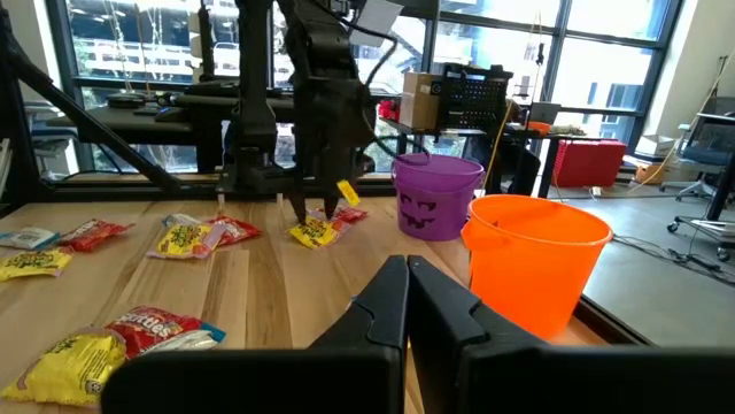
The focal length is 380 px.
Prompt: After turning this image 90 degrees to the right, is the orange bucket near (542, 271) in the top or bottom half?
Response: bottom

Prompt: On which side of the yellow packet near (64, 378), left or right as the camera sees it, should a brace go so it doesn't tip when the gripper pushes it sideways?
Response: left

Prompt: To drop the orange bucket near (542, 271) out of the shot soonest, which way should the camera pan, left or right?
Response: left

